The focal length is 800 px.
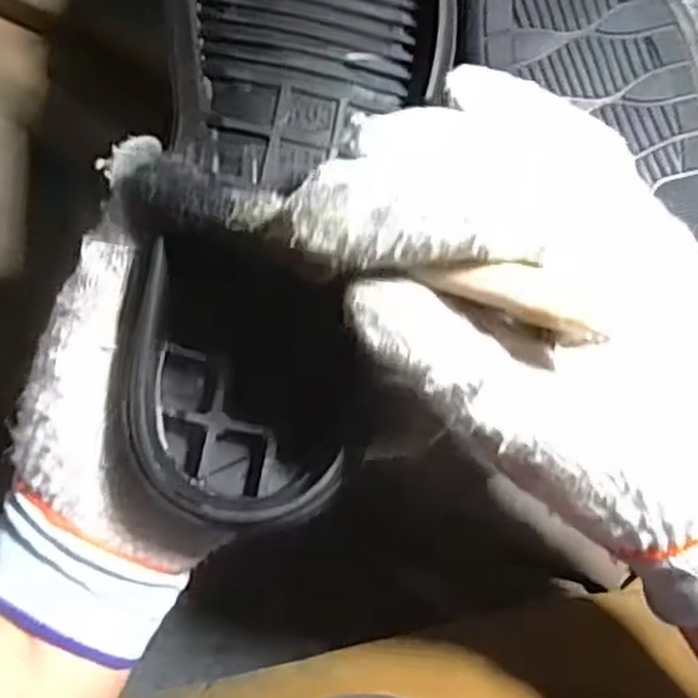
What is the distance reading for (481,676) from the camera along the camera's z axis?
33.4 cm

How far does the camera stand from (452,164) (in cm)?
23.3

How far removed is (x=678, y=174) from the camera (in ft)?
1.171

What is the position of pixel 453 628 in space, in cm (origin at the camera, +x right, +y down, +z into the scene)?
(4.9, 13.1, 36.3)

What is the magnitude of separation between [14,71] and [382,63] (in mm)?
195

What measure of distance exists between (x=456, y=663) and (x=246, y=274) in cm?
19.2

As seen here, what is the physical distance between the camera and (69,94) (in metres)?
0.390

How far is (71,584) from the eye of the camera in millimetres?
268

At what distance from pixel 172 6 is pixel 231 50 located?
0.024 meters

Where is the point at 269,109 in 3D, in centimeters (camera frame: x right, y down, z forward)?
(-2.7, -8.1, 28.0)

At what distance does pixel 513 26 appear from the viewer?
37.0 centimetres

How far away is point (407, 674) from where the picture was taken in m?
0.327

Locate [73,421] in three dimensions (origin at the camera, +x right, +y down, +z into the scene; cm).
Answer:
(-8.8, 2.4, 26.1)

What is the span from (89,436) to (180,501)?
42 mm

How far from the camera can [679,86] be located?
0.357 metres

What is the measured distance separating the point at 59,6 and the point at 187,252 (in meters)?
0.198

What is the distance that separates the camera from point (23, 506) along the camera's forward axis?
10.75 inches
